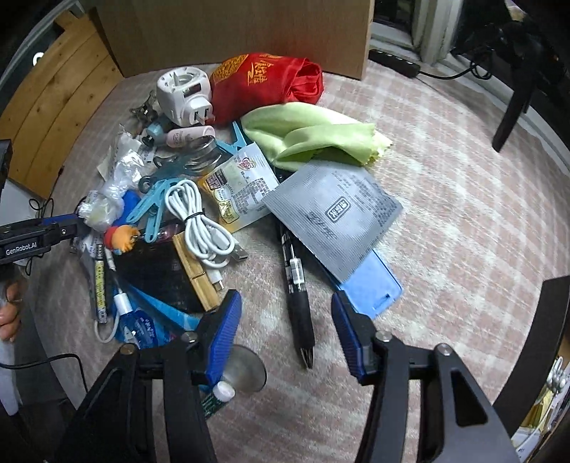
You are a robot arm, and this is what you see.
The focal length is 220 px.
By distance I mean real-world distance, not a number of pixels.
the point at x=219, y=179 to the point at x=434, y=215 straight line: 16.6 cm.
the point at x=189, y=144 camera range: 16.1 cm.
distance from camera to the point at x=414, y=143: 15.5 cm.
